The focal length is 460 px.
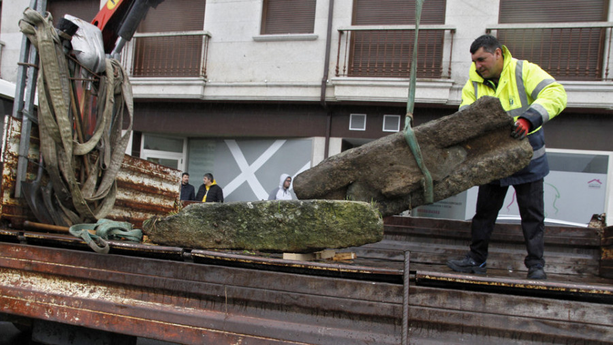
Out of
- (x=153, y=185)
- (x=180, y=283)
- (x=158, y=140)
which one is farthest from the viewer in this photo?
(x=158, y=140)

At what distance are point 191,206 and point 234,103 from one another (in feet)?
27.4

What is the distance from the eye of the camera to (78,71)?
3.56 meters

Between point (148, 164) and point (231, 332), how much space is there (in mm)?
2561

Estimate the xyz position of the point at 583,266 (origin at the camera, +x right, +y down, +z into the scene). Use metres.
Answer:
(1.88, 0.64, 3.13)

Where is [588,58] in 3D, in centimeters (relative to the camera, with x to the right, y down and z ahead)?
(552, -222, 902)

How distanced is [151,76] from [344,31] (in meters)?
4.82

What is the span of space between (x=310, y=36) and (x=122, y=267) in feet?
28.5

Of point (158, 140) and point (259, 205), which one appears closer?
point (259, 205)

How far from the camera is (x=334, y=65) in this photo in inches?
400

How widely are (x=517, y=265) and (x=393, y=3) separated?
323 inches

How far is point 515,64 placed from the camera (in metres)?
3.02

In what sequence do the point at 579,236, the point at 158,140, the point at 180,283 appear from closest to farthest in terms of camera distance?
1. the point at 180,283
2. the point at 579,236
3. the point at 158,140

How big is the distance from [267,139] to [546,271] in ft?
27.2

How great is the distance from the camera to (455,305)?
6.01 feet

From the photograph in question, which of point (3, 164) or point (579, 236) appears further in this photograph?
point (579, 236)

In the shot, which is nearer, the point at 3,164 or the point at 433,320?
the point at 433,320

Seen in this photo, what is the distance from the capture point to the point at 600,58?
8.92 metres

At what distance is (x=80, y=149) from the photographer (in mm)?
3221

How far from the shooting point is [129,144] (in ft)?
37.3

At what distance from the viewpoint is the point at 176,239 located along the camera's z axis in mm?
2729

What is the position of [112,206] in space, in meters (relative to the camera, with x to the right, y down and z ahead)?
(-1.49, 0.26, 3.54)

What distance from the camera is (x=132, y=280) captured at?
229 centimetres
